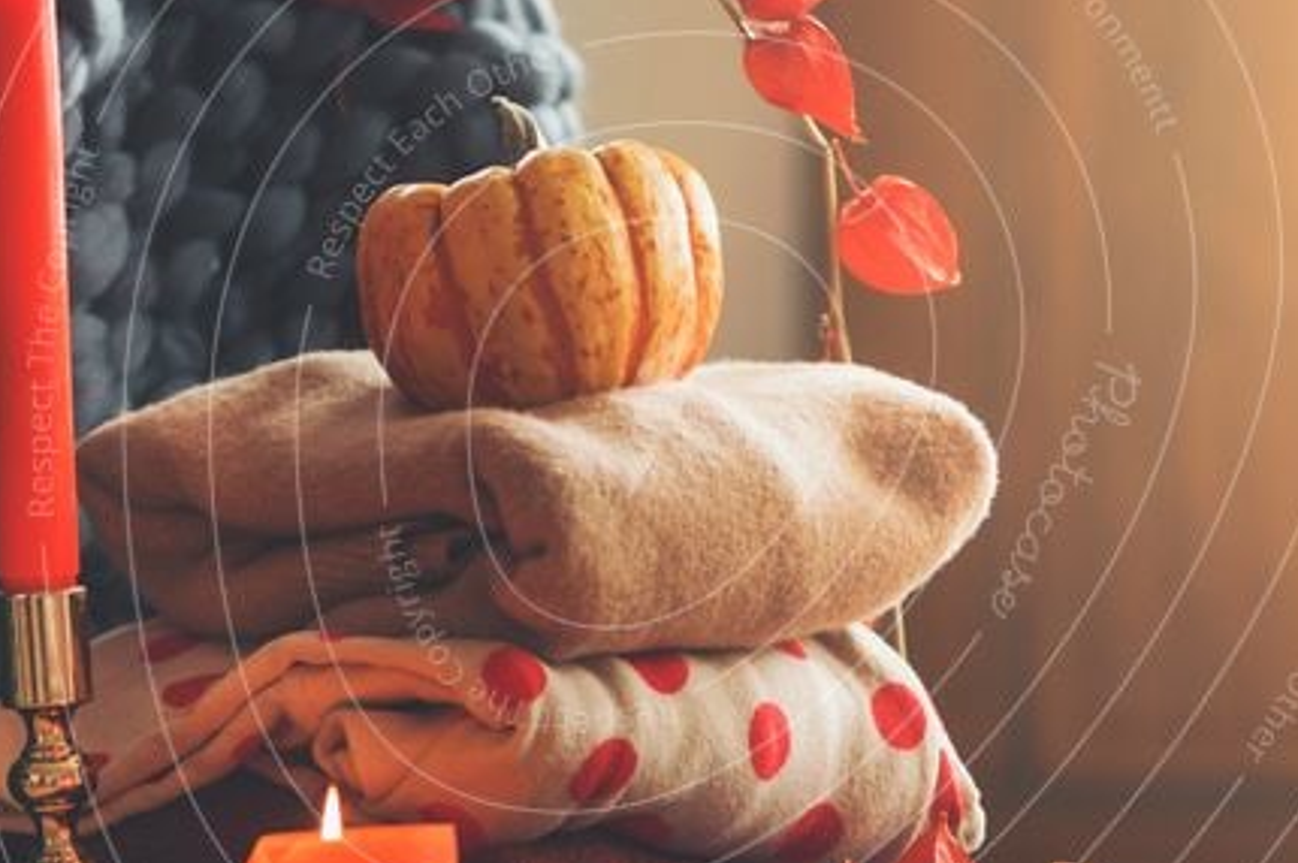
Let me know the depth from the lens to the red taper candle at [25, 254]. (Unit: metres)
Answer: 1.023
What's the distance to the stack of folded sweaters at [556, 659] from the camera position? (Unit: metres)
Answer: 1.021
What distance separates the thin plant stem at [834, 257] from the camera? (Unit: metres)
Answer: 1.176
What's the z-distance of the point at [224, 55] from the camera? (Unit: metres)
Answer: 1.220
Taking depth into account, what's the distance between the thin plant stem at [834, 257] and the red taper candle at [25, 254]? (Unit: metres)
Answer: 0.263
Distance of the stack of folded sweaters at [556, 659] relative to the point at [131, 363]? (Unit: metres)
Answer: 0.238
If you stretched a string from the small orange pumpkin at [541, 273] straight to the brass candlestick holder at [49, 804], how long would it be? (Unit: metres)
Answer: 0.185
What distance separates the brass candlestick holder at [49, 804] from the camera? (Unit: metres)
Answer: 1.023
